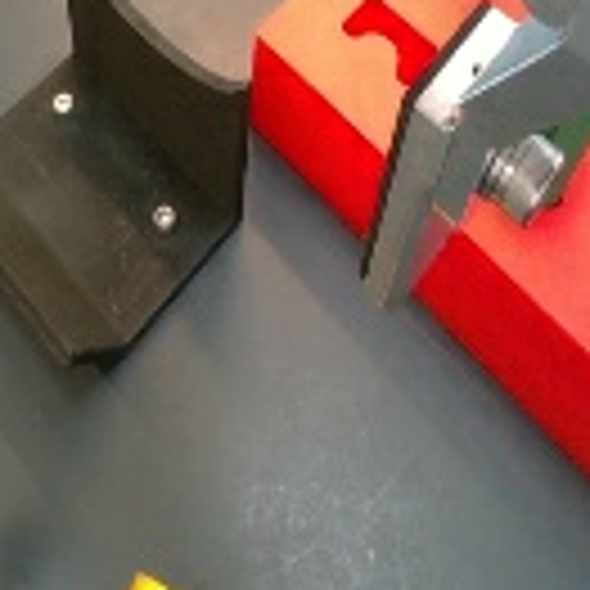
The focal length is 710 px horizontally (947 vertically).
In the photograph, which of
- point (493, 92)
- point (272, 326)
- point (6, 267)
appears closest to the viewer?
point (493, 92)

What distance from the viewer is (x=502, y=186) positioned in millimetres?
116

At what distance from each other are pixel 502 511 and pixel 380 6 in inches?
7.10

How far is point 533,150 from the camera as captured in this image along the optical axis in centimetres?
11.4

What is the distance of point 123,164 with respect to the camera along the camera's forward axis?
33.9 cm

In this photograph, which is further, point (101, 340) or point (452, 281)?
point (452, 281)

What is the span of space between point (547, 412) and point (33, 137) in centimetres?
25.6

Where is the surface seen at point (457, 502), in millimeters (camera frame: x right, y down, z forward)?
(65, 63, 305)

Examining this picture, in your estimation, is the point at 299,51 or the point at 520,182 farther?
the point at 299,51

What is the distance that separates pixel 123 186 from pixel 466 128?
0.818ft

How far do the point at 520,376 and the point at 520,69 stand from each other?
22.7cm

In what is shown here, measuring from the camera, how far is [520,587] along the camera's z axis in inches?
11.62

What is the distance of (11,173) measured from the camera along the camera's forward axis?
1.081 ft

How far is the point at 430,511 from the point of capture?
30.2 centimetres

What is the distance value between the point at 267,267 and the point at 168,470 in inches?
3.42

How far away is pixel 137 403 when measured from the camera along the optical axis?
0.30 meters

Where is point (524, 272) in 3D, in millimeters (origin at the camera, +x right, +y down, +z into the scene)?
(89, -7, 291)

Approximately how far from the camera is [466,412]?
0.32 metres

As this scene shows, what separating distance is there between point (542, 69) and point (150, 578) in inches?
8.84

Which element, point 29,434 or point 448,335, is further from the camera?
point 448,335

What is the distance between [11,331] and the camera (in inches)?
12.07

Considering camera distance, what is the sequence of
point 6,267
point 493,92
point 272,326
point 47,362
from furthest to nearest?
point 272,326 → point 47,362 → point 6,267 → point 493,92

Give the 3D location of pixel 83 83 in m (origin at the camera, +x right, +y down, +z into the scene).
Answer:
(-0.112, -0.084, 0.356)
